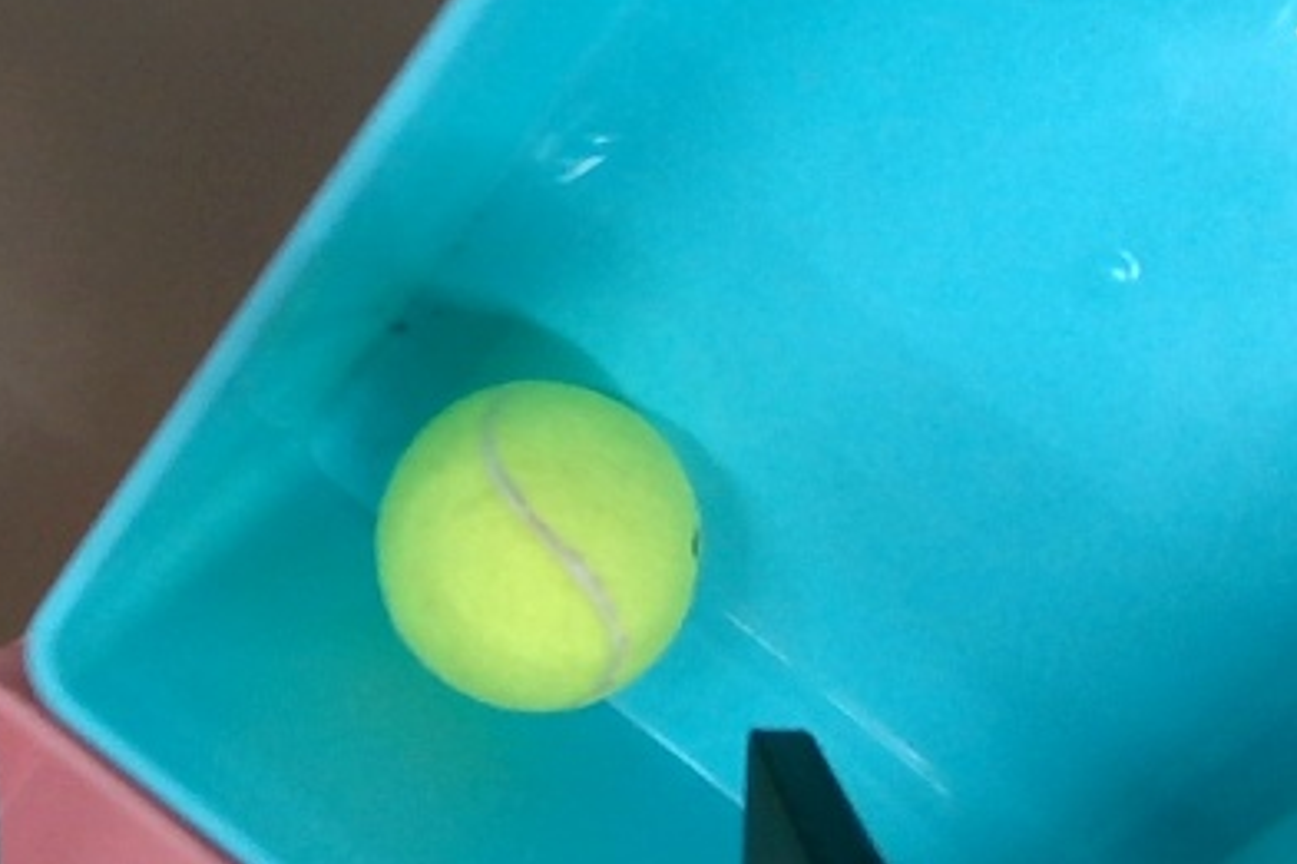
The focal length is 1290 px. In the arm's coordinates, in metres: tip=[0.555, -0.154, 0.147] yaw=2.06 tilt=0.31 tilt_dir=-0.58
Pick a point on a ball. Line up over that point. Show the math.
Ball: at (537, 547)
Going straight down, the gripper lands at: (535, 468)
Error right in the image ≈ 0.001 m
Error up in the image ≈ -0.014 m
Image right, in the arm's axes = (cos(yaw), sin(yaw)) = (cos(2.06), sin(2.06)) = (-0.470, 0.883)
Image up, in the arm's axes = (-sin(yaw), cos(yaw)) = (-0.883, -0.470)
Move = error right × image right + error up × image up = 0.001 × (-0.470, 0.883) + (-0.014) × (-0.883, -0.470) = (0.012, 0.007) m
Goal = tip + move = (0.555, -0.154) + (0.012, 0.007) = (0.567, -0.147) m
Distance to move = √(0.012² + 0.007²) = 0.014 m
Already lined up (within 0.02 m)? 0.014 < 0.02, so yes
